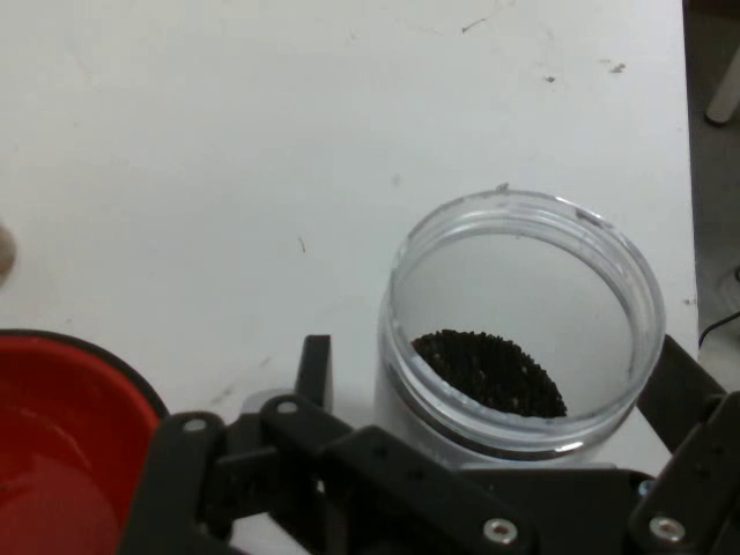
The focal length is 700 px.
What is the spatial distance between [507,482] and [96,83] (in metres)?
0.41

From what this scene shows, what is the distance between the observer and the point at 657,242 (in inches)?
15.03

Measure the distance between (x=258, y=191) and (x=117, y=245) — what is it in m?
0.08

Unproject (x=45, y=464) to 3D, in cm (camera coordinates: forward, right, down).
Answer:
(29.9, -13.8, 7.9)

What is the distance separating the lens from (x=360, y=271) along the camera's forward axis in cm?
37.0

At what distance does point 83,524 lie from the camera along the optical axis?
0.29 meters

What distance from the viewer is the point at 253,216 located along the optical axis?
1.274 feet

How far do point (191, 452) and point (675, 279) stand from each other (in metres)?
0.31

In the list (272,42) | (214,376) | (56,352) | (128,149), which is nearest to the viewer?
(56,352)

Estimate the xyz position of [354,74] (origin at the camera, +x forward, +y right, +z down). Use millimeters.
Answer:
(452, -11, -131)

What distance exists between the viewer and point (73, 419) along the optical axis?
29.1 centimetres

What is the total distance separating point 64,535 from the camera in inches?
11.46

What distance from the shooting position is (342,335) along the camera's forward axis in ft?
1.14

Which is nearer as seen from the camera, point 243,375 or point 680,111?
point 243,375

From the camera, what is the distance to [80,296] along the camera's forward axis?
1.178ft

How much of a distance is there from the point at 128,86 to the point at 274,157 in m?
0.11

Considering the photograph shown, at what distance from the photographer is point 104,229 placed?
38.2cm

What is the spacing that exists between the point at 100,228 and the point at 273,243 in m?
0.10

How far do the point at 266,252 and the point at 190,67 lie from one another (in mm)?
156

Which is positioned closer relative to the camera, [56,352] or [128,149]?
[56,352]

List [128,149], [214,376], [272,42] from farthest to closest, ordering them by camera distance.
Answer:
[272,42] → [128,149] → [214,376]

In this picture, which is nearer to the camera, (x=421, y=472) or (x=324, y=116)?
(x=421, y=472)

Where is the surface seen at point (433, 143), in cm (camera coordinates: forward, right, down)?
(42.0, 3.7, -8.0)
